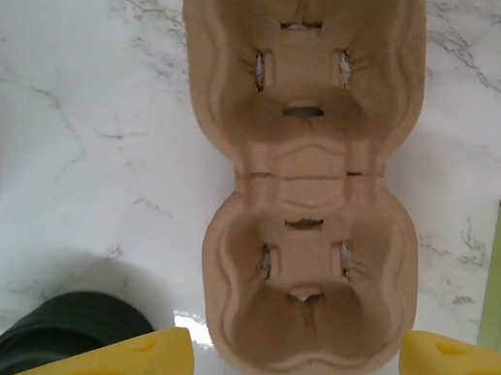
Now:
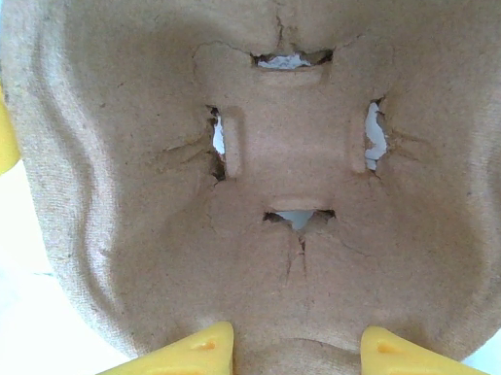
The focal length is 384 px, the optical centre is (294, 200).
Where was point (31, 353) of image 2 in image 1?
[88, 201]
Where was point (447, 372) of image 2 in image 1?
on the gripper
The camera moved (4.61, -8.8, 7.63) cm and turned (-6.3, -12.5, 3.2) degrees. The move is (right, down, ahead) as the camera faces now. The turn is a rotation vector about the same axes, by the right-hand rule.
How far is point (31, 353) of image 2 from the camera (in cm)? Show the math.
In image 1: (88, 201)
Lens distortion: small
With the camera's turn undone = (88, 201) rotated by (6.3, 12.5, -3.2) degrees = (185, 169)
Disparity in y = 169 − 353 = -184 px
Pixels from centre = 169 − 200 = -31 px
Depth = (focal length × move down − pixels from centre × move ahead) / disparity = (384 × (-8.8) − (-31) × 7.63) / (-184) = (-3379.2 − (-236.53)) / (-184) = -3142.67 / (-184) = 17.1 cm
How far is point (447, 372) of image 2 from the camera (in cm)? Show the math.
In image 1: it moves with the camera, so can't triangulate
Depth by eye ≈ 6.9 cm
